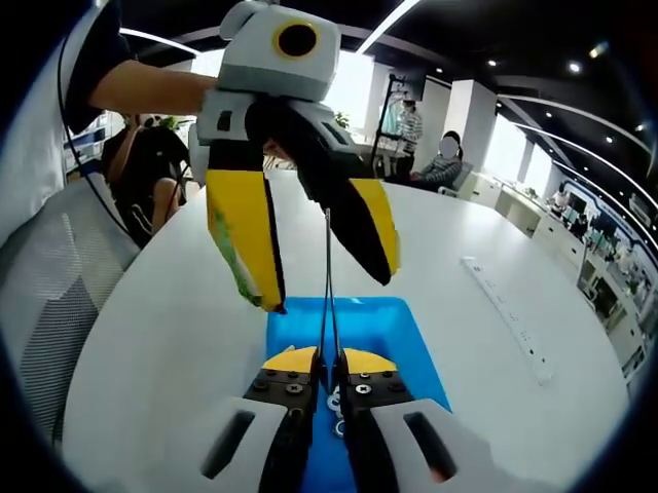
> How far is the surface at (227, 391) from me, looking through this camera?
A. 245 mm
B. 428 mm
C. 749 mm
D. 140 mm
D.
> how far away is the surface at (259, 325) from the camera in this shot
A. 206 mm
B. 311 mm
A.
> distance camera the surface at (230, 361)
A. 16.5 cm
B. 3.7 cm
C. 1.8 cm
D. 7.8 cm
A.
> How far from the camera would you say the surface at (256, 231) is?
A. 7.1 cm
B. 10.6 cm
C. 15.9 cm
A.
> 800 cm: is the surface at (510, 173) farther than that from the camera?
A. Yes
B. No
B.
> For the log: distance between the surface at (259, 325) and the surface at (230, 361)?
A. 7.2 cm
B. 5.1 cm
B.
